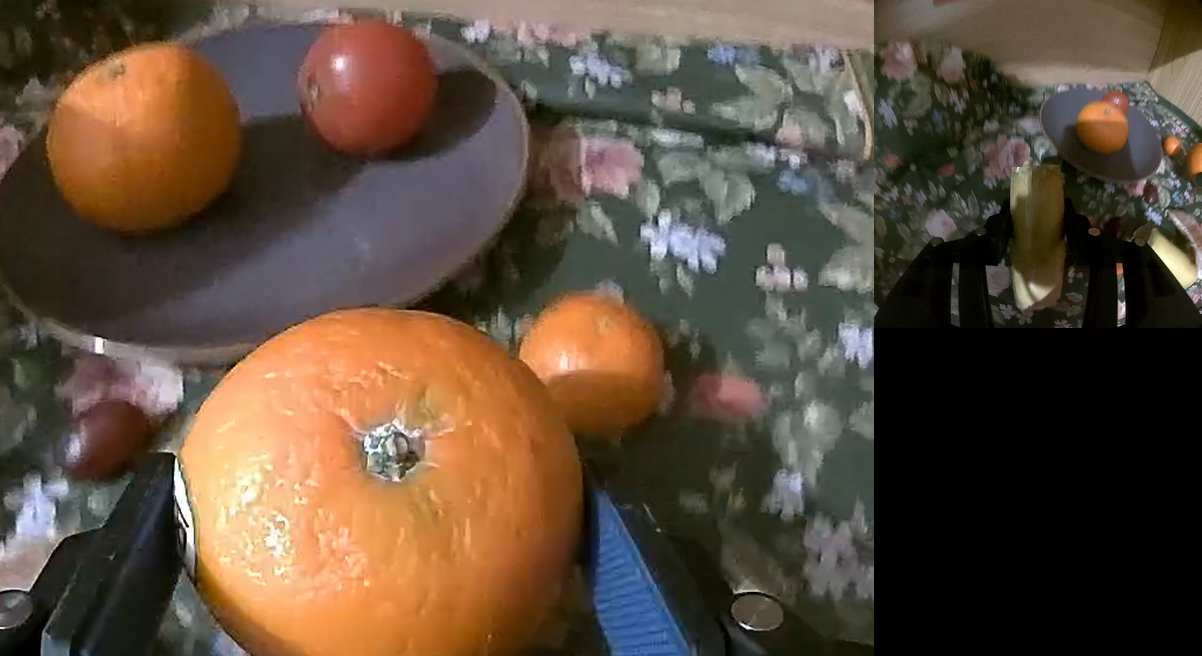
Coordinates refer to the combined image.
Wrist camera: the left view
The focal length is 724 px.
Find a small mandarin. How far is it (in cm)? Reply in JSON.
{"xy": [594, 361], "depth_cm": 16.2}
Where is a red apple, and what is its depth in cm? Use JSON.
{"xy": [366, 86], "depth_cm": 23.3}
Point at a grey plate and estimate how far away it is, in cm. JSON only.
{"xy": [281, 255], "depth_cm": 22.6}
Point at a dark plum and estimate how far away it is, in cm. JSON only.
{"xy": [105, 436], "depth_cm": 17.4}
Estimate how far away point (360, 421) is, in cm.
9.4
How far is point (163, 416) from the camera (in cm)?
19.0
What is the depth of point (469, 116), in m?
0.257
